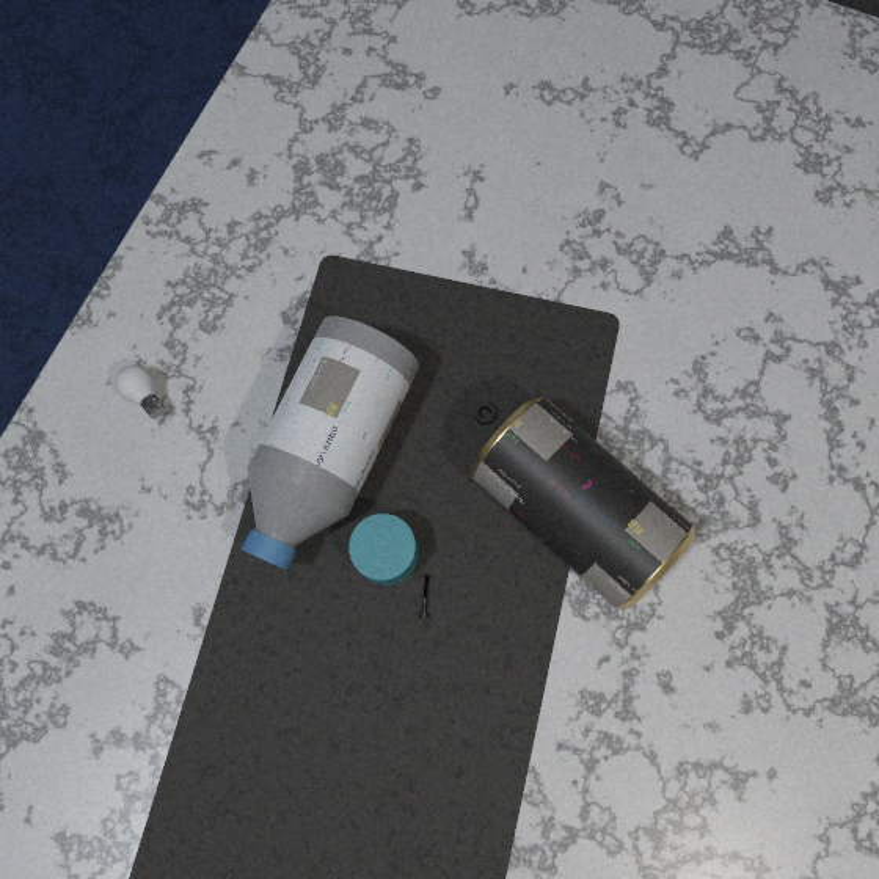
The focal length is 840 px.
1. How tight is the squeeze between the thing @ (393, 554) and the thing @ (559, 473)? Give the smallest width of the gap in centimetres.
4.8
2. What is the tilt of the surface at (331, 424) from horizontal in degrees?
16
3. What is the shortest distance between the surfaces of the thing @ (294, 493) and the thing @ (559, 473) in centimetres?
5.7
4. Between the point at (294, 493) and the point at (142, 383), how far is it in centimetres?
14.4
